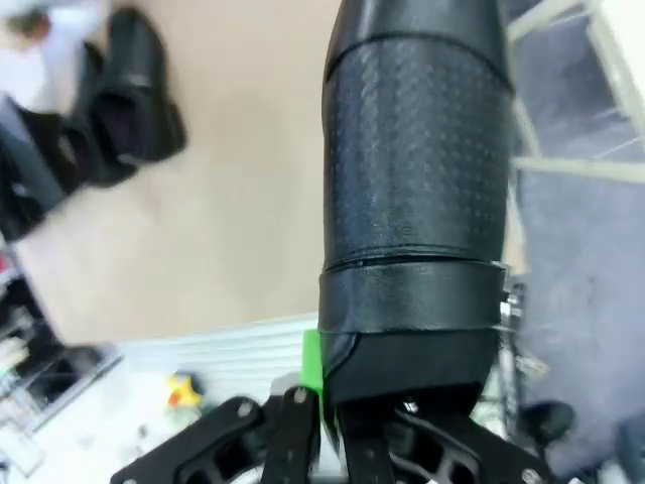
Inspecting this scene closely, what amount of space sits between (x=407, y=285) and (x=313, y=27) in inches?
15.08

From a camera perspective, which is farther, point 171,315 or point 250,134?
point 171,315

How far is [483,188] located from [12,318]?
221.4 cm

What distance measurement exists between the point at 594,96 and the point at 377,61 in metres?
1.312

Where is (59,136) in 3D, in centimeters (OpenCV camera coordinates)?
(-50.3, -21.5, 55.0)

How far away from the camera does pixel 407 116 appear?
99 mm

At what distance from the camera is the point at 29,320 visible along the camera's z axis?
154.0cm

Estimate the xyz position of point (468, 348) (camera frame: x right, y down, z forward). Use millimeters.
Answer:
(42, 28, 97)

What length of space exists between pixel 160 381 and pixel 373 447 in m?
1.081

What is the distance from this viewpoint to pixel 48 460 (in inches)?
31.36

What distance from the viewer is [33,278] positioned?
84.4cm

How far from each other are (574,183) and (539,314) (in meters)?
0.541

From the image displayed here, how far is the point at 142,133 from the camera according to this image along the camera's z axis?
41.2 cm

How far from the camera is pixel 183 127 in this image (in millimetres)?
475

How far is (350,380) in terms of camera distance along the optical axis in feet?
0.340

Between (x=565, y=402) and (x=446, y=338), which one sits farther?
(x=565, y=402)

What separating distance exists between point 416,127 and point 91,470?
1.048 meters

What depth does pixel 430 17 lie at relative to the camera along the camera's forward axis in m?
0.095

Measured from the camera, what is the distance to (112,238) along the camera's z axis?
627 millimetres

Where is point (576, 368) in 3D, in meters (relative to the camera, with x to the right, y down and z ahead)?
(1.140, 0.536, 1.299)

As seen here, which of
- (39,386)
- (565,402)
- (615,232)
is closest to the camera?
(615,232)

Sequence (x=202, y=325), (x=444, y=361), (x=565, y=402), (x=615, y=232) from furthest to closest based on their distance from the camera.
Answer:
(x=565, y=402) > (x=615, y=232) > (x=202, y=325) > (x=444, y=361)
